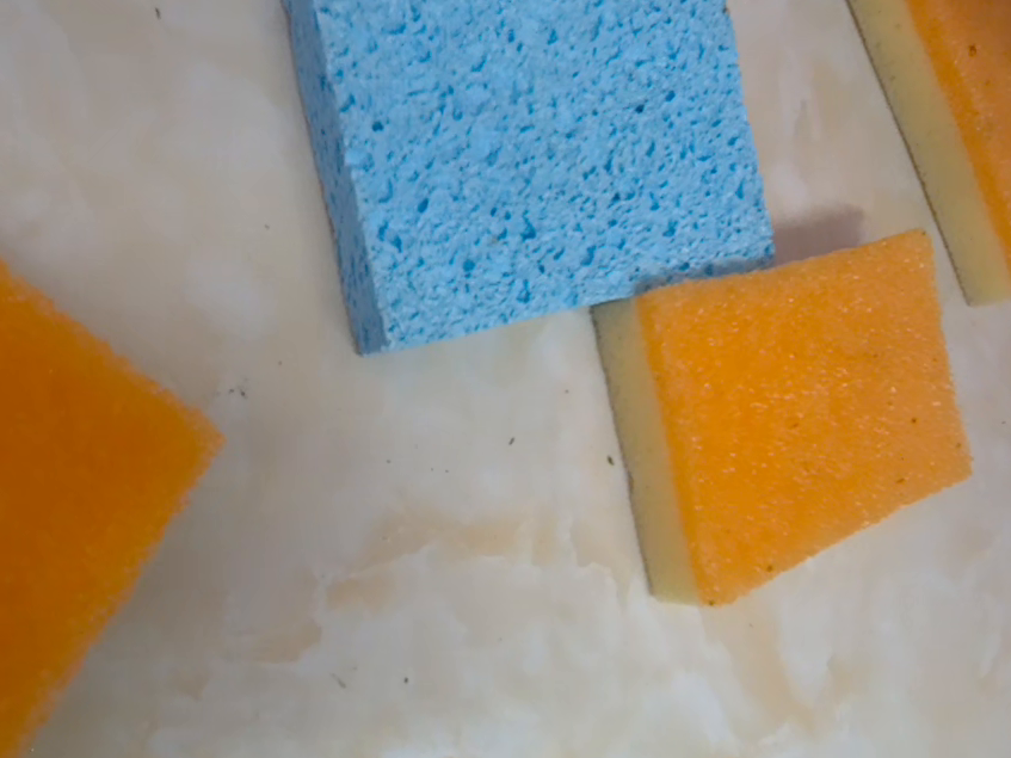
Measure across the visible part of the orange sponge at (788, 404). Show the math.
True size ≈ 6.7 cm
Endpoints: (759, 273), (820, 549)
Size in the image = √((820 − 759)² + (549 − 273)²) = 283 px
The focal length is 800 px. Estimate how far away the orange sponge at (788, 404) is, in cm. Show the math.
Distance from the camera = focal length × true size ÷ size in the image = 800 × 6.7 ÷ 283 = 18.9 cm
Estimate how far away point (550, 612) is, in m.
0.185
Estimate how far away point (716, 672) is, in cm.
21.0
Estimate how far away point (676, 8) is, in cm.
19.6
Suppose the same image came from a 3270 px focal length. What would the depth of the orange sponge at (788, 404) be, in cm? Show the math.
Distance from the camera = focal length × true size ÷ size in the image = 3270 × 6.7 ÷ 283 = 77.4 cm
